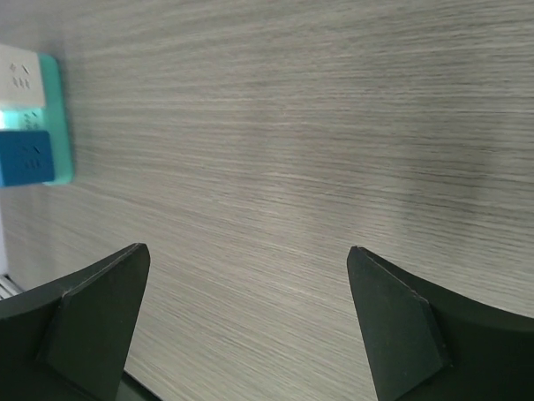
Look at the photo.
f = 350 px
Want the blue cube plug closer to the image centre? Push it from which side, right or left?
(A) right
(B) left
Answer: (B)
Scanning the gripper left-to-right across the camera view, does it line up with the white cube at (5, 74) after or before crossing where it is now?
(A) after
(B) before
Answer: (B)
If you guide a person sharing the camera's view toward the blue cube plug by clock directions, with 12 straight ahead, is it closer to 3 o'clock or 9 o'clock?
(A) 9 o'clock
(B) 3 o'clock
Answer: (A)
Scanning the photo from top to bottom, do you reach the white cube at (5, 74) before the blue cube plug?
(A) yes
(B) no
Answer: (A)
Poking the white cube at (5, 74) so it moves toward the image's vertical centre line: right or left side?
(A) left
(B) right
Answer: (A)
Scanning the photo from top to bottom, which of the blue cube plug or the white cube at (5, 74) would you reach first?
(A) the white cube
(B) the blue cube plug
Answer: (A)
